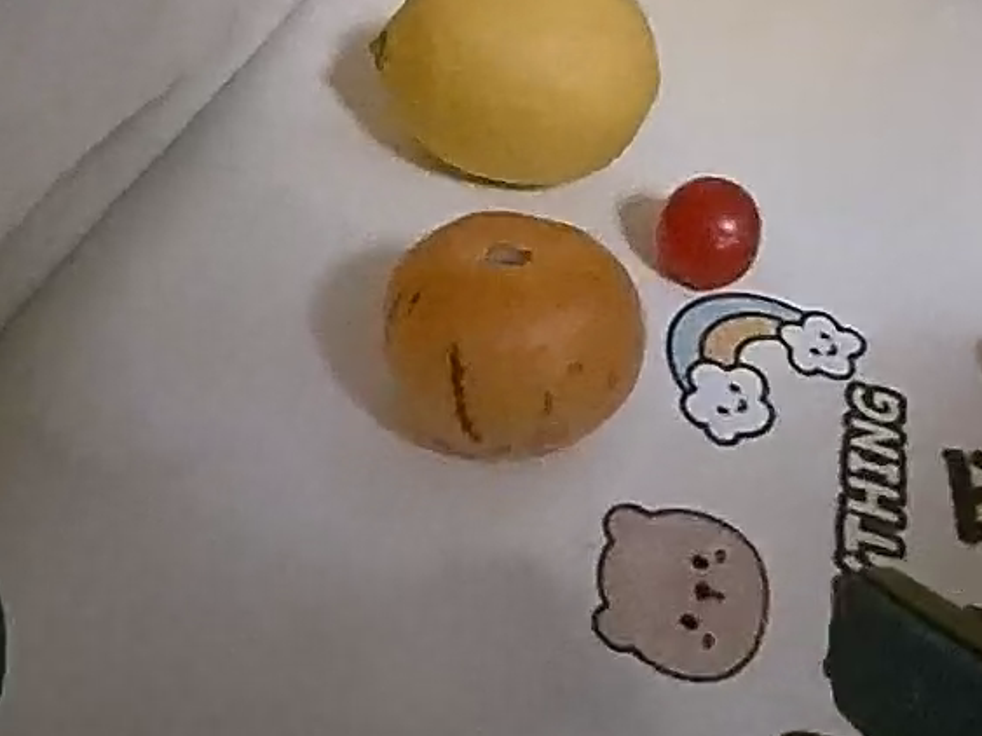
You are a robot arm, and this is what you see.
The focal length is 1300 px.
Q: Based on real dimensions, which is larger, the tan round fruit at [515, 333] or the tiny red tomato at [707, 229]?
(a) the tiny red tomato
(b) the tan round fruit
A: (b) the tan round fruit
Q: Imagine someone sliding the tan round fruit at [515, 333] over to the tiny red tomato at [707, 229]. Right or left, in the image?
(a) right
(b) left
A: (a) right
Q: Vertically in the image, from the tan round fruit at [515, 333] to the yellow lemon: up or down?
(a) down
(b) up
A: (b) up
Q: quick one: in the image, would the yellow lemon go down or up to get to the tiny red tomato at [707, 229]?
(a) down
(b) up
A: (a) down
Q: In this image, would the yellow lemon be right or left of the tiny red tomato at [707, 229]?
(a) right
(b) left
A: (b) left
